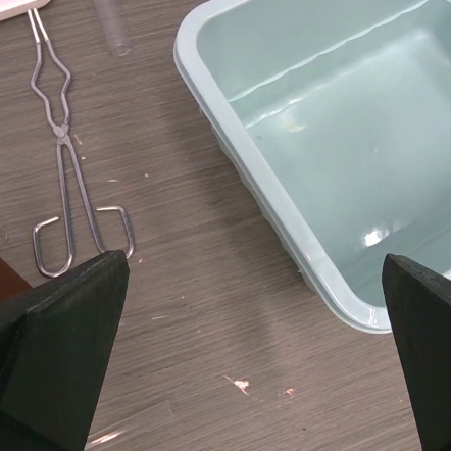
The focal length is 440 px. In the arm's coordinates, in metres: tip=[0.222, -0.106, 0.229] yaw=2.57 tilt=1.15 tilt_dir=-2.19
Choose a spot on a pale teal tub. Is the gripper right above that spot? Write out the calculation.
Pale teal tub: pixel (431, 94)
Where the gripper would land: (230, 301)
Gap right in the picture ≈ 0.188 m
Gap up in the picture ≈ 0.195 m
Picture right, in the arm's axes = (cos(yaw), sin(yaw)) = (cos(2.57), sin(2.57)) = (-0.841, 0.541)
Picture up, in the arm's axes = (-sin(yaw), cos(yaw)) = (-0.541, -0.841)
Move = gap right × picture right + gap up × picture up = 0.188 × (-0.841, 0.541) + 0.195 × (-0.541, -0.841) = (-0.264, -0.062) m
Goal = tip + move = (0.222, -0.106) + (-0.264, -0.062) = (-0.042, -0.168) m
Length of the move = √((-0.264)² + (-0.062)²) = 0.271 m
Lined up (within 0.02 m)? 0.271 ≥ 0.02, so no
